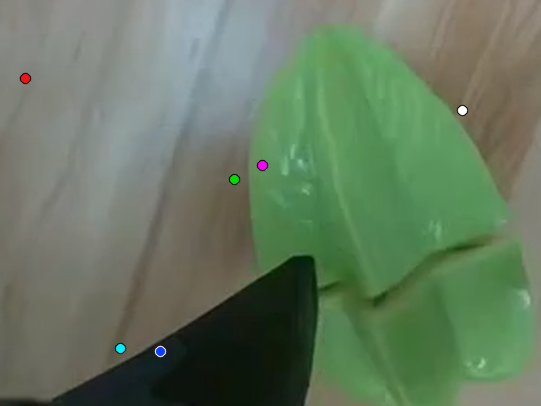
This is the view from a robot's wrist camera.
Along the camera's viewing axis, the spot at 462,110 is 0.136m out.
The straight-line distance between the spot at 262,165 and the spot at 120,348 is 0.070m.
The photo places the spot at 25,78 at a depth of 0.153m.
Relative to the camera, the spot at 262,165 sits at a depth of 0.120m.
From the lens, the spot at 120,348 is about 0.163m away.
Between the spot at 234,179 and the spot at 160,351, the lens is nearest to the spot at 160,351.
